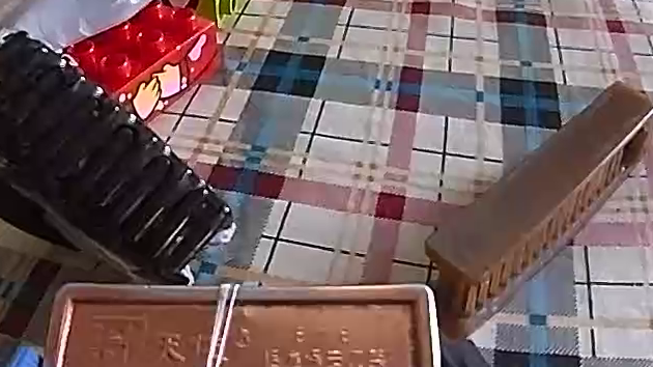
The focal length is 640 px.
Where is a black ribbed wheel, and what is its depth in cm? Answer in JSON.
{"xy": [91, 173], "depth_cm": 13.7}
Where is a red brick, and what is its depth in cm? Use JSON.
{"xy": [147, 58], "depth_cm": 19.5}
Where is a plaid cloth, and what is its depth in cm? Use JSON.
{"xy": [433, 7], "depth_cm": 23.7}
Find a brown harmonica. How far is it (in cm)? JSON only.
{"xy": [542, 203], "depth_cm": 13.4}
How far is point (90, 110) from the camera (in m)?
0.139
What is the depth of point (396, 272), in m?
0.154
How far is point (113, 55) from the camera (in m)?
0.191
